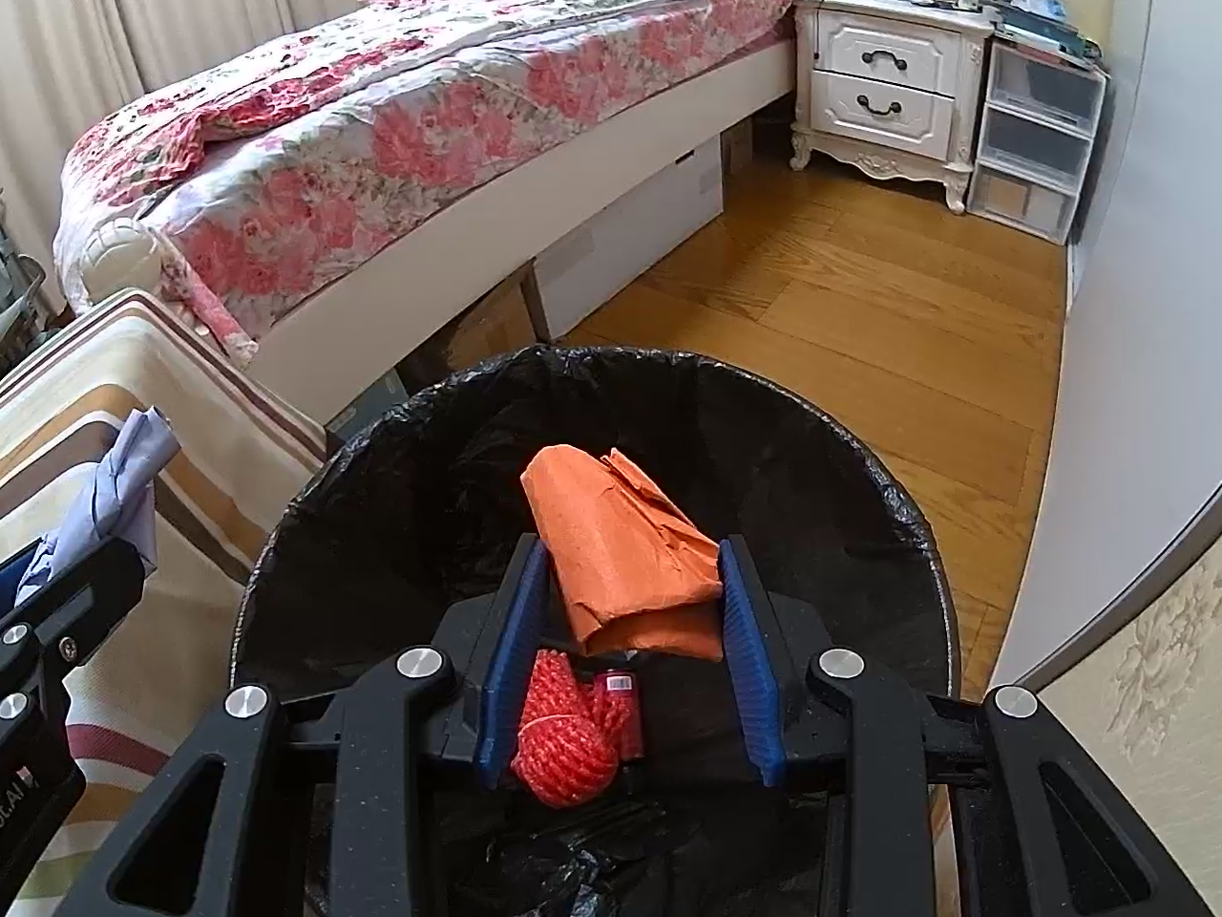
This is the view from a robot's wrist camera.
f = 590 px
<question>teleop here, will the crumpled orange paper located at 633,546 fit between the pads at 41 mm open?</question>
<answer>Yes</answer>
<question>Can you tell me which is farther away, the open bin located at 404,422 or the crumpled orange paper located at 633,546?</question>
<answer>The open bin</answer>
